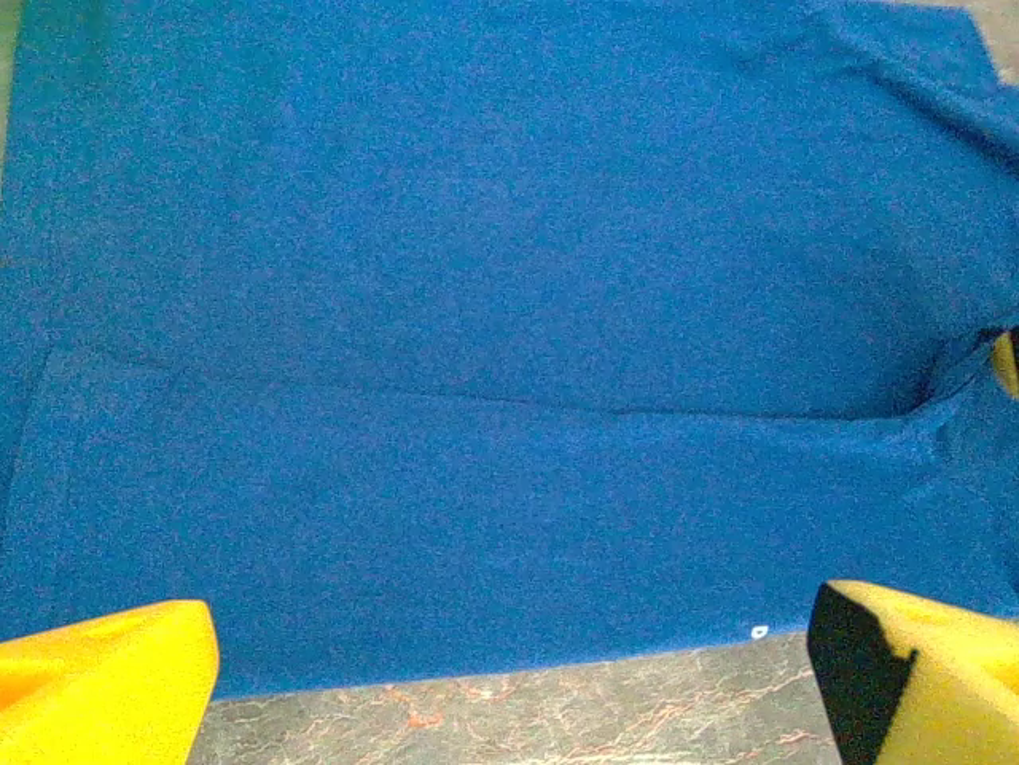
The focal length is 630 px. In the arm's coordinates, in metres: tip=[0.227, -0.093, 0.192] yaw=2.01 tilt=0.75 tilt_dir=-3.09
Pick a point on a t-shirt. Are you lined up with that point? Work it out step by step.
T-shirt: at (510, 255)
Spot straight below the gripper: (376, 564)
Gap right in the picture ≈ 0.060 m
Gap up in the picture ≈ 0.144 m
Picture right, in the arm's axes = (cos(yaw), sin(yaw)) = (cos(2.01), sin(2.01)) = (-0.425, 0.905)
Picture up, in the arm's axes = (-sin(yaw), cos(yaw)) = (-0.905, -0.425)
Move = gap right × picture right + gap up × picture up = 0.060 × (-0.425, 0.905) + 0.144 × (-0.905, -0.425) = (-0.156, -0.007) m
New position = tip + move = (0.227, -0.093) + (-0.156, -0.007) = (0.071, -0.100) m
Length of the move = √((-0.156)² + (-0.007)²) = 0.156 m
Lined up (within 0.02 m)? 0.156 ≥ 0.02, so no
